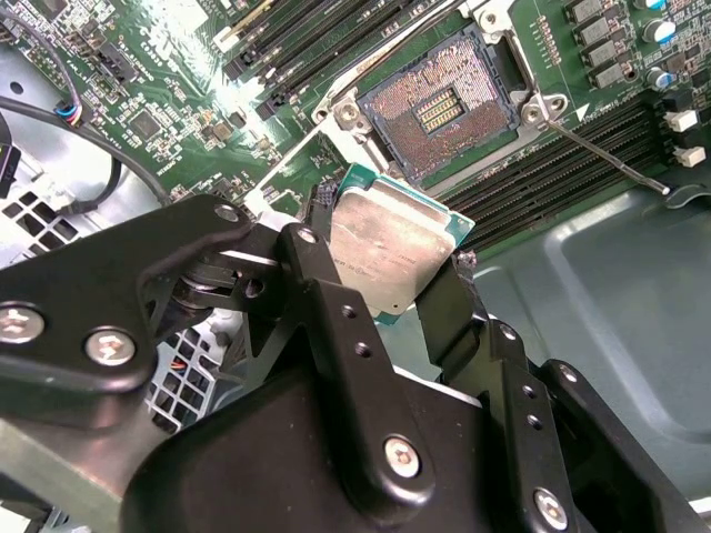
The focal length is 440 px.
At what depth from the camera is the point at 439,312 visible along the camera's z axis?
5.78 inches

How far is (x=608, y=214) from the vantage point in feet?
0.752

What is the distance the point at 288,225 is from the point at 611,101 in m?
0.171

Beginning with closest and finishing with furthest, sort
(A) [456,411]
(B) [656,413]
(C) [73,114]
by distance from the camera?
(A) [456,411] → (B) [656,413] → (C) [73,114]

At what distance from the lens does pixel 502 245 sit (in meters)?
0.247

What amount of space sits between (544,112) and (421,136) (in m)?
0.057

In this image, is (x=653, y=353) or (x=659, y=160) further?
(x=659, y=160)

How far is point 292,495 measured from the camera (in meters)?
0.060

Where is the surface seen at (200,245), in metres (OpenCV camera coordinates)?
(-0.033, -0.004, 0.095)

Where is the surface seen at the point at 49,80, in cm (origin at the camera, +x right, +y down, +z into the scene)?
(-14.0, -8.4, 19.9)

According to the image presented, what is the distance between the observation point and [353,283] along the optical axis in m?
0.156

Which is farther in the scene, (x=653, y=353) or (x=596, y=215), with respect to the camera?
(x=596, y=215)

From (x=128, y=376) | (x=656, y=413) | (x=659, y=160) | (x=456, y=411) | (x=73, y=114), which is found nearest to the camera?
(x=128, y=376)

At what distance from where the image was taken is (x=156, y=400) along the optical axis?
0.806 ft

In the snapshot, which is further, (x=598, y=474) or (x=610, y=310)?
(x=610, y=310)

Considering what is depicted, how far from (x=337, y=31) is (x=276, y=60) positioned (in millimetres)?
29

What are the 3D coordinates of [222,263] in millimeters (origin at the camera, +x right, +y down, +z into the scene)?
(-32, 0, 106)

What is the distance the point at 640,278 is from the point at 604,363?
4.9 centimetres

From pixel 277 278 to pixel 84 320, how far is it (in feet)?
0.174

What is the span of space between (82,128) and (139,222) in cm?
15.2

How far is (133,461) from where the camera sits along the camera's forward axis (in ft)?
0.199

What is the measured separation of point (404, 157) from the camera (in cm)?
21.5

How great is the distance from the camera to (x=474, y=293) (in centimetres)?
14.1
